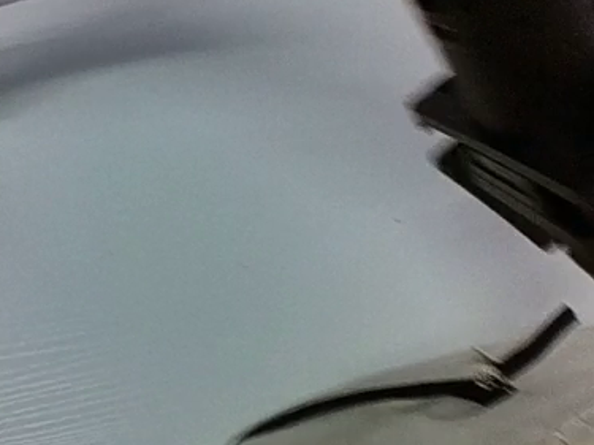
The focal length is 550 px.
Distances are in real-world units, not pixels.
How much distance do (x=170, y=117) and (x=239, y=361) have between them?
0.669 ft

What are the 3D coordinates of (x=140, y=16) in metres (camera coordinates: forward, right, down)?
(0.482, -0.145, -0.199)

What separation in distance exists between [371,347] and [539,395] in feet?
0.400

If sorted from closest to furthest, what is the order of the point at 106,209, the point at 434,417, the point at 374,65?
the point at 434,417
the point at 106,209
the point at 374,65

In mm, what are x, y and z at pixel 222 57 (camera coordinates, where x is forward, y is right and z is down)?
(461, -63, -145)

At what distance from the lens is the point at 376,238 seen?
1.258 ft

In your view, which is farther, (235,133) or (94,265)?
(235,133)

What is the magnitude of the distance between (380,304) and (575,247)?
21.2 centimetres

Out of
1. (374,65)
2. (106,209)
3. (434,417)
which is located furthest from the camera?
(374,65)

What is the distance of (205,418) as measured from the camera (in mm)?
307

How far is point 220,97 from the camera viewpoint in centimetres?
43.6

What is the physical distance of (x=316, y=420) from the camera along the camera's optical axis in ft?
1.027

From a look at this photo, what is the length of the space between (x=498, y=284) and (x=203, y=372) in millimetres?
216

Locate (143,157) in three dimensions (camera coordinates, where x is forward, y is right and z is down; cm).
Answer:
(39.7, -11.5, -5.0)

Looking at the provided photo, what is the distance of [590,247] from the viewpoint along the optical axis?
148 millimetres

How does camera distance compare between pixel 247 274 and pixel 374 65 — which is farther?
pixel 374 65

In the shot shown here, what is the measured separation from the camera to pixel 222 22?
0.486m

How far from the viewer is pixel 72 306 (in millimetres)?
331

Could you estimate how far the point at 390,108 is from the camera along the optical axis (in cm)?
45.0

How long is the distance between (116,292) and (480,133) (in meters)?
0.256

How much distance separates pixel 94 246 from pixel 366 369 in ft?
0.655

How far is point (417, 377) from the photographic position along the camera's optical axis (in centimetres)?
33.5

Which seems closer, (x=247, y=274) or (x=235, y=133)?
(x=247, y=274)
